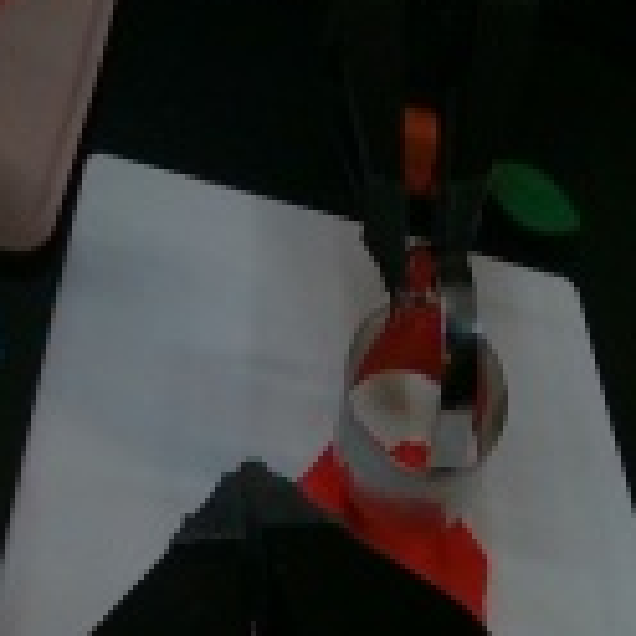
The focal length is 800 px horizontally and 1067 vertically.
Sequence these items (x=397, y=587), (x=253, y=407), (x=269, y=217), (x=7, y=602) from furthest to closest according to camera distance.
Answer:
(x=269, y=217)
(x=253, y=407)
(x=7, y=602)
(x=397, y=587)

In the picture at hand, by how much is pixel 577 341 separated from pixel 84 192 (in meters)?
0.26

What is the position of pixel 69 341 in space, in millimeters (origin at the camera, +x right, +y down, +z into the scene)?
(-107, 7, 337)

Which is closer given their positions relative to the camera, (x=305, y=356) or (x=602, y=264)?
(x=305, y=356)

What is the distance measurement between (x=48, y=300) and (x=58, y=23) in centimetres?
16.8

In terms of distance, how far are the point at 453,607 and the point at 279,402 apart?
0.880ft

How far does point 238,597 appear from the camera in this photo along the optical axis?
0.10 m

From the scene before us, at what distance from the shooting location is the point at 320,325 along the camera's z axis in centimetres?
38.9

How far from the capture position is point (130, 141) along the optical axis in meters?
0.42

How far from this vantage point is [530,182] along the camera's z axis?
487 mm

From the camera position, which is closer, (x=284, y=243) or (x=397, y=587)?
(x=397, y=587)

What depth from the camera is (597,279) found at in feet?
1.57

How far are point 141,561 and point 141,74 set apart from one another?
239 millimetres

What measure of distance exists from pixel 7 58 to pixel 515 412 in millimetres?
301

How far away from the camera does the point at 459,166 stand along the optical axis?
0.28 m

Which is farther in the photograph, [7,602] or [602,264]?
[602,264]

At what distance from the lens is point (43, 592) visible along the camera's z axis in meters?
0.27

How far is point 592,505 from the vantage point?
38.2 centimetres

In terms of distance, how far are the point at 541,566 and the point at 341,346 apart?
0.12 meters

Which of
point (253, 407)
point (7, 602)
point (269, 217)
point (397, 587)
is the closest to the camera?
point (397, 587)

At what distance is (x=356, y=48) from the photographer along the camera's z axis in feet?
0.86

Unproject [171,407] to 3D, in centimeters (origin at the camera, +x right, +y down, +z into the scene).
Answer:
(-6.2, 2.9, 33.5)

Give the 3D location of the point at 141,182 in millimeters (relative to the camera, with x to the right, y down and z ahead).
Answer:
(-90, -52, 404)
